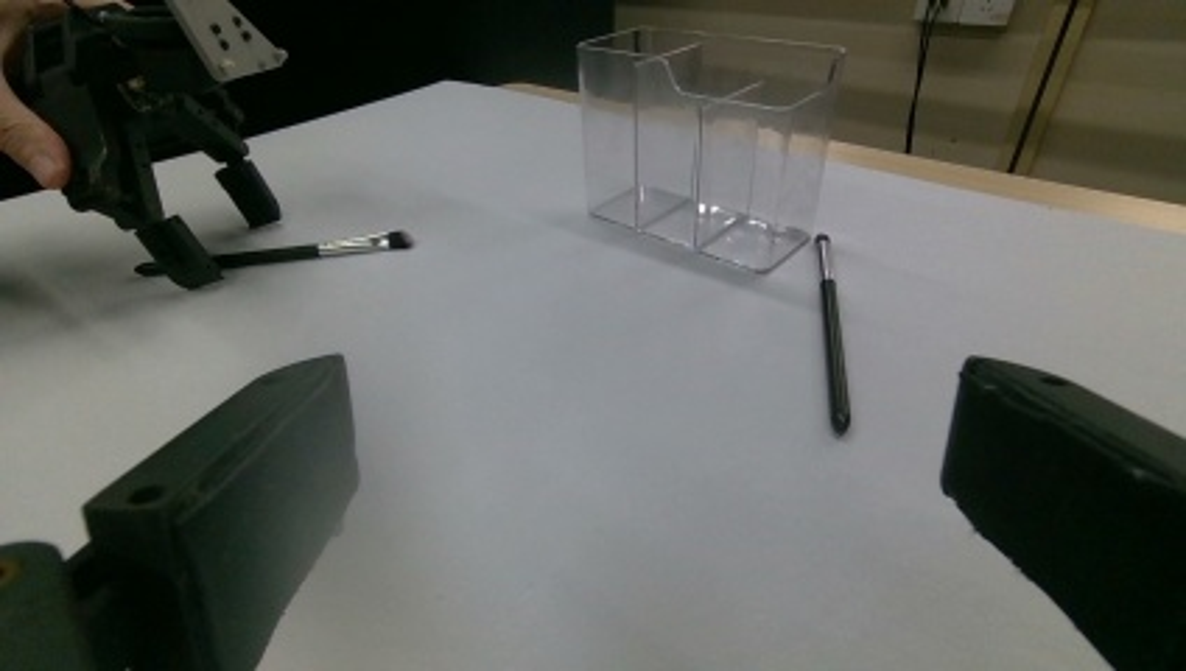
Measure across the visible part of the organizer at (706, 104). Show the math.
True size: about 13.0 cm
Edges: (585, 136), (824, 161)
Size in the image = sqrt((824 - 585)^2 + (161 - 136)^2) = 240 px
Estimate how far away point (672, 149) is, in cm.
31.3
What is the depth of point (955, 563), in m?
0.18
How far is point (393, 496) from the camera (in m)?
0.21
